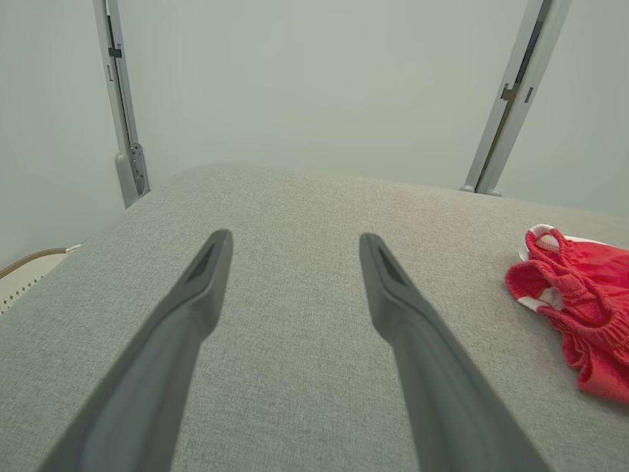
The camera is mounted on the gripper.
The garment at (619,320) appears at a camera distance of 0.23 meters.
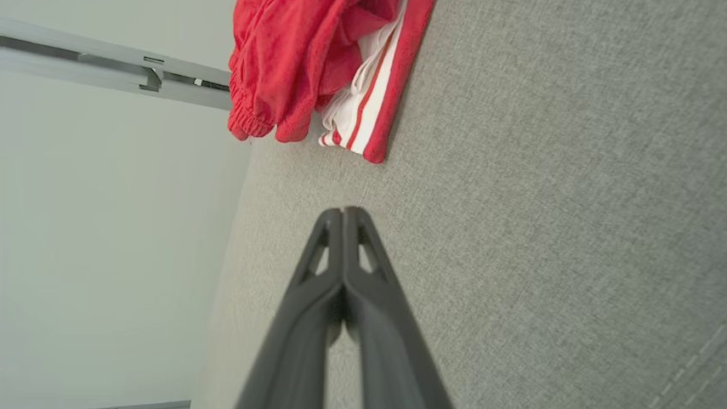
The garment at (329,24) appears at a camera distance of 0.22 meters.
